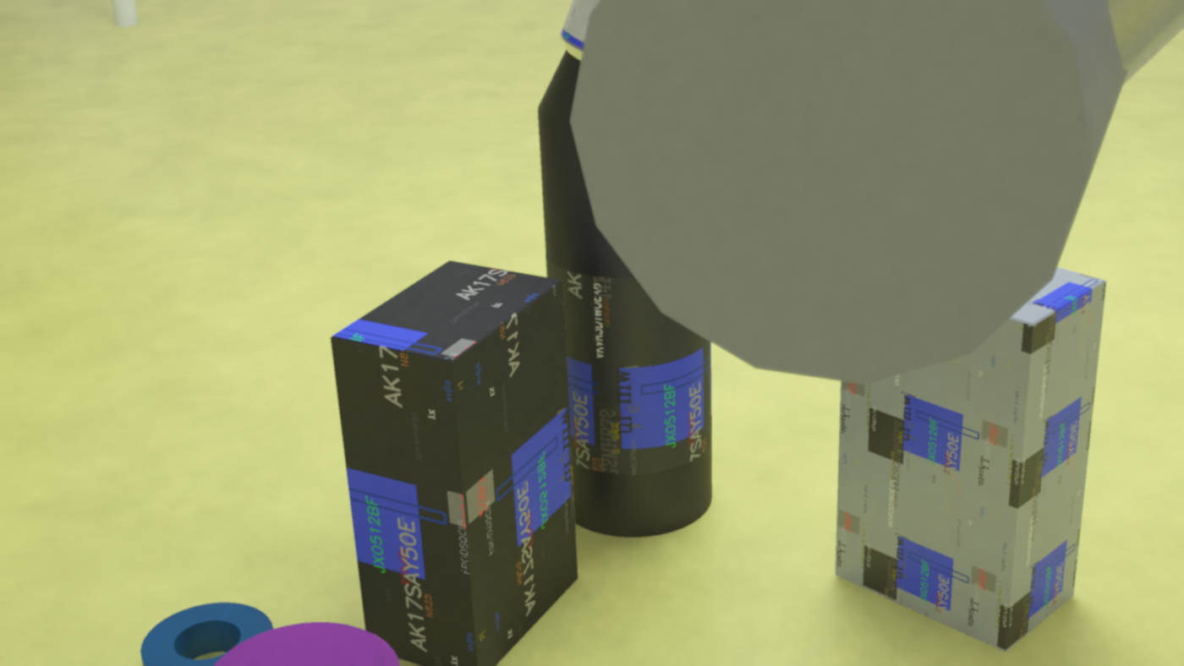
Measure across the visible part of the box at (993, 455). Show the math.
True span ≈ 11.9 cm
Opposite edges: (839, 439), (1087, 465)
Apparent span = sqrt((1087 - 839)^2 + (465 - 439)^2) = 249 px
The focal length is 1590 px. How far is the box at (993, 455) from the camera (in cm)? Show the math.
Distance from the camera = focal length * true span / apparent span = 1590 * 11.9 / 249 = 76.0 cm
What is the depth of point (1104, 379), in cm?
102.3
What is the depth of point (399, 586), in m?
0.76
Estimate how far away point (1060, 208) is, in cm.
29.9
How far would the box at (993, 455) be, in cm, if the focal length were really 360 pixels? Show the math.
Distance from the camera = focal length * true span / apparent span = 360 * 11.9 / 249 = 17.2 cm
